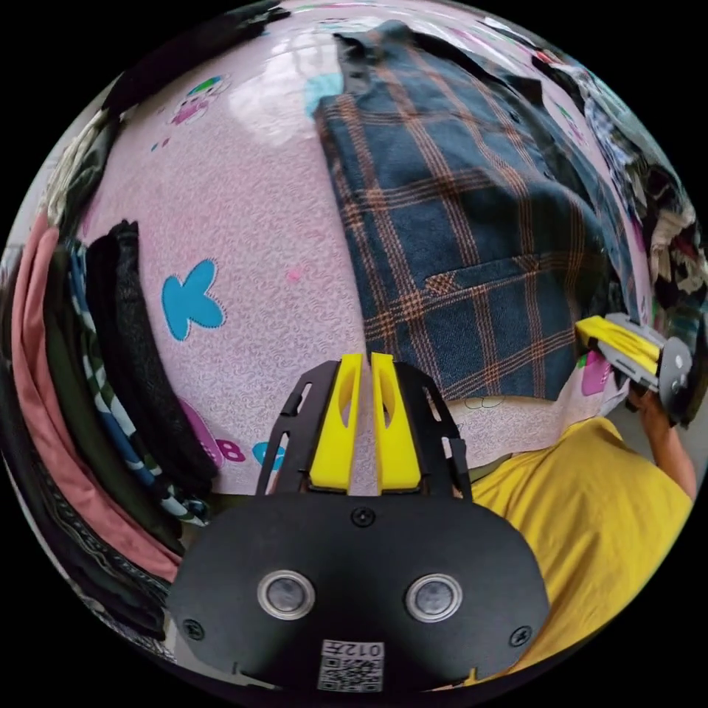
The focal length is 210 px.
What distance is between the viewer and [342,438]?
0.252ft

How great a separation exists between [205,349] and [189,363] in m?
0.028

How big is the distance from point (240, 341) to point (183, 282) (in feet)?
0.297

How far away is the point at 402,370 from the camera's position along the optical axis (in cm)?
10.9

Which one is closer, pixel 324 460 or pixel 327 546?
pixel 327 546

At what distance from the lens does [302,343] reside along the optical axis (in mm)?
177

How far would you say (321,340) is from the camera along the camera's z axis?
17.5 centimetres

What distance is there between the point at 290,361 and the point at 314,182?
162 millimetres

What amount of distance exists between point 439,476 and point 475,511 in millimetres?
18

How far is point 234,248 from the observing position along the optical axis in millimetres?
153

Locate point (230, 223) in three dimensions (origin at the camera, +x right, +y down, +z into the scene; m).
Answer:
(-0.115, -0.124, 0.146)

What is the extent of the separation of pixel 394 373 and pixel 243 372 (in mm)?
151

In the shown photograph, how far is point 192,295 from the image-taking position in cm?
16.1

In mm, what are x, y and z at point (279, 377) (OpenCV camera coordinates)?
(-72, 16, 187)

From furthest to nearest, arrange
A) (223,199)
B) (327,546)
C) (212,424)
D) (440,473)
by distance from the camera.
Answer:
(212,424) → (223,199) → (440,473) → (327,546)

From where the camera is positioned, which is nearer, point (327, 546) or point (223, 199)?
point (327, 546)

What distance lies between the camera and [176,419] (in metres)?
0.186

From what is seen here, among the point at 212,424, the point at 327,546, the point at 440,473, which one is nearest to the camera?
the point at 327,546

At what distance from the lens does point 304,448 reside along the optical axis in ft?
0.235

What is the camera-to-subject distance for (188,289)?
159 mm

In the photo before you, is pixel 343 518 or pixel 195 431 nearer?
pixel 343 518

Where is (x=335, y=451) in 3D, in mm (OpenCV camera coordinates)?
(-8, 33, 72)
